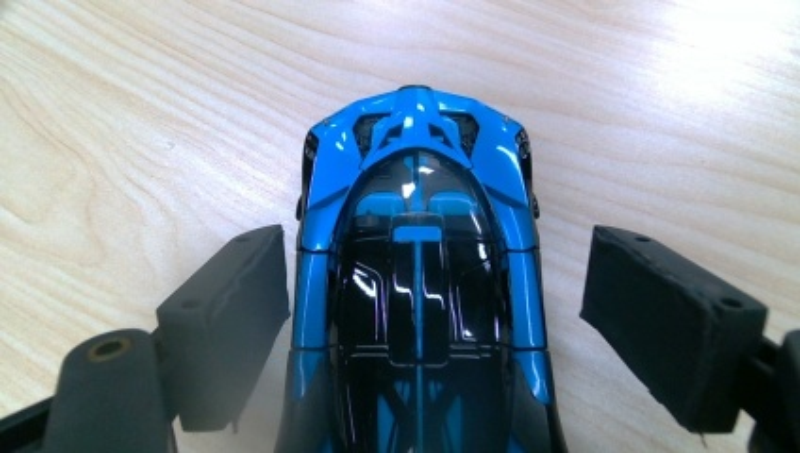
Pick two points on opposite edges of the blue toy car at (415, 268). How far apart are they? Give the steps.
Physical size: about 4.9 cm
Opposite edges: (297, 268), (538, 268)
Apparent size = 538 - 297 = 241 px
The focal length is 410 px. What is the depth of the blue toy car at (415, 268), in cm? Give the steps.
Distance = focal length * physical size / apparent size = 410 * 4.9 / 241 = 8.3 cm
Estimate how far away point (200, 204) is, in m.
0.143
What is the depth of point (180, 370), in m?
0.061
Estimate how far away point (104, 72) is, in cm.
17.0
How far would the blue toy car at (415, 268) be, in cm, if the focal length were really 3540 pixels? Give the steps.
Distance = focal length * physical size / apparent size = 3540 * 4.9 / 241 = 72.0 cm
